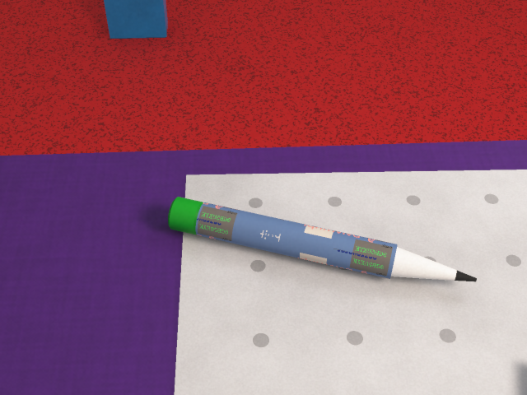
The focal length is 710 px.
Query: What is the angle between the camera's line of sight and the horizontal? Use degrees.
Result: 46
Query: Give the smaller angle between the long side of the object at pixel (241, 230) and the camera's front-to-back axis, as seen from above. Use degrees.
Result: 75
